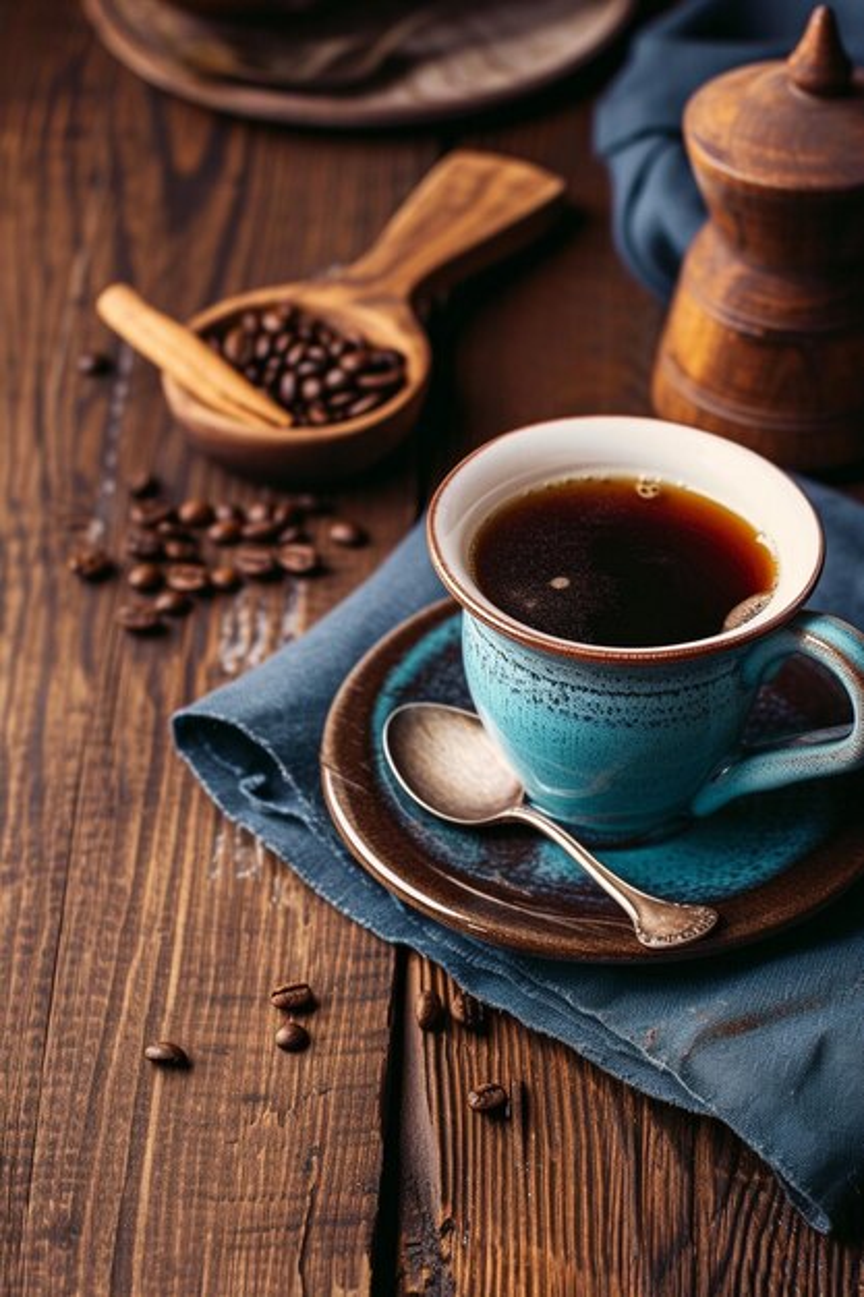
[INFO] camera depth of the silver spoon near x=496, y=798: 66.0 cm.
